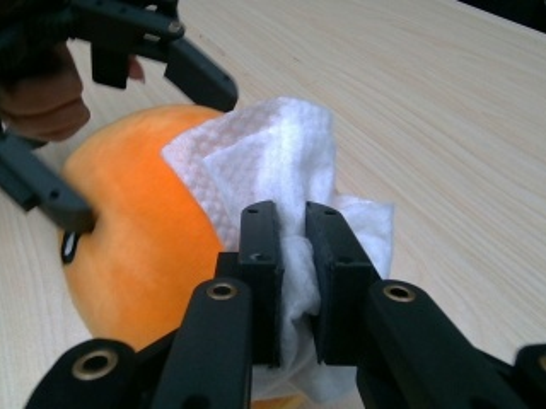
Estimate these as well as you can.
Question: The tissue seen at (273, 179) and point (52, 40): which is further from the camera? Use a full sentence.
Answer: Measured from the camera, the farther of the tissue seen at (273, 179) and point (52, 40) is point (52, 40).

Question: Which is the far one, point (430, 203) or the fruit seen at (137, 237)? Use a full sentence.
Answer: Of point (430, 203) and the fruit seen at (137, 237), the more distant from the viewpoint is point (430, 203).

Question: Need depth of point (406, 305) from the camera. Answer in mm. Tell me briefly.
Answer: Point (406, 305) appears at a camera distance of 66 millimeters.

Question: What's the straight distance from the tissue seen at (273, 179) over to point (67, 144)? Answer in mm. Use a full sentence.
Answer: A string stretched from the tissue seen at (273, 179) to point (67, 144) would measure 250 millimeters.

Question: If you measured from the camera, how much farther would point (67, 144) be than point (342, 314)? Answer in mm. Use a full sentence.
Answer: The camera's distance to point (67, 144) is greater than its distance to point (342, 314) by 217 millimeters.

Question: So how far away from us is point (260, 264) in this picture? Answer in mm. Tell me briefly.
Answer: In camera coordinates, point (260, 264) has a depth of 73 millimeters.

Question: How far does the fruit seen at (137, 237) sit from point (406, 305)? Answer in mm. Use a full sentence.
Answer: Measured point to point, point (406, 305) and the fruit seen at (137, 237) are 75 millimeters apart.

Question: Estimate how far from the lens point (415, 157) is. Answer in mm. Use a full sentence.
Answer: From the viewpoint of this photo, point (415, 157) is 290 millimeters away.

